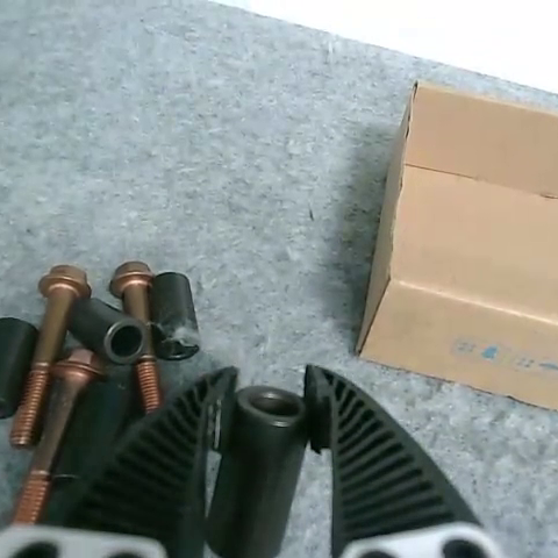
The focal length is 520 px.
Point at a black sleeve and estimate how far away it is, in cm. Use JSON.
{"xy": [260, 458], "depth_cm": 11.8}
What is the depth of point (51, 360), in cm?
20.4
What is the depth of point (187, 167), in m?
0.299
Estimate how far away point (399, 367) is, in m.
0.226
